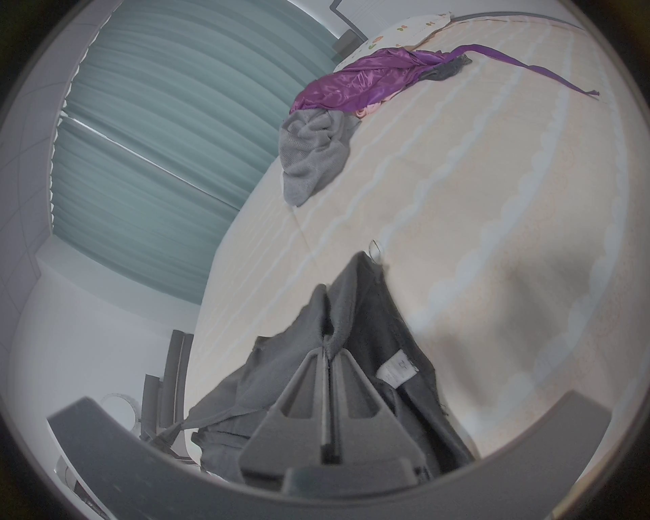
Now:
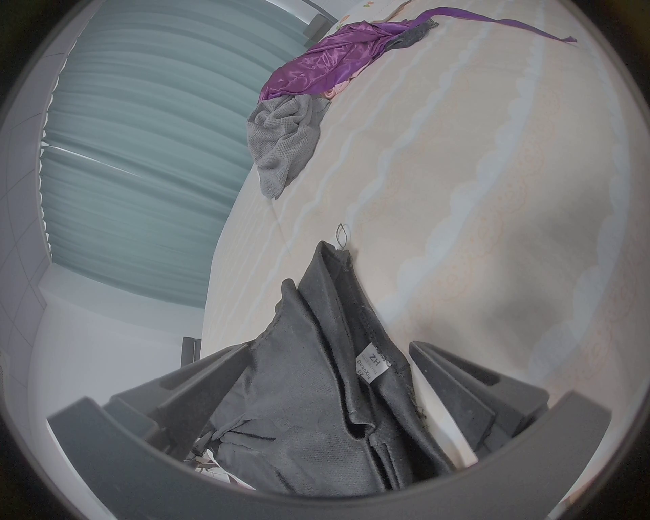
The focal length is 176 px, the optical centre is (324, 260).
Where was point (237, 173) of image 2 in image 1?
[251, 174]
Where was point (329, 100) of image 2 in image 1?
[360, 119]
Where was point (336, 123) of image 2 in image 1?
[368, 144]
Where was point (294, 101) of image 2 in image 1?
[328, 116]
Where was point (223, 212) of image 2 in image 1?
[231, 211]
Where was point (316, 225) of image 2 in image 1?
[347, 238]
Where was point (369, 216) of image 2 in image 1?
[403, 237]
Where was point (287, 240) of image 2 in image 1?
[312, 248]
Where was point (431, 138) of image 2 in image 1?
[464, 176]
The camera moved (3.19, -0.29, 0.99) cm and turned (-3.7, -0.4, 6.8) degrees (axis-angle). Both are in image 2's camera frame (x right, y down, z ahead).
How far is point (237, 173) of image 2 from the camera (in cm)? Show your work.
Same point in image 1: (251, 174)
Lens distortion: too large to triangulate
Depth by eye ~ 130.7 cm
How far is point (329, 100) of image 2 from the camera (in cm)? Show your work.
Same point in image 1: (360, 119)
Lens distortion: too large to triangulate
Depth by eye ~ 29.3 cm
